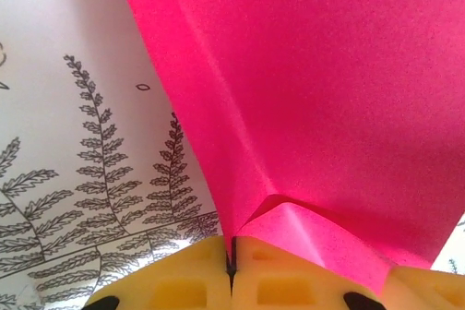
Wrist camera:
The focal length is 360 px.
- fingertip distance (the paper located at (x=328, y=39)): 60 millimeters.
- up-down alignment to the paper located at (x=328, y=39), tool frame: Up: 52 millimeters.
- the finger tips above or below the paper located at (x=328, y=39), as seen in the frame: Below.
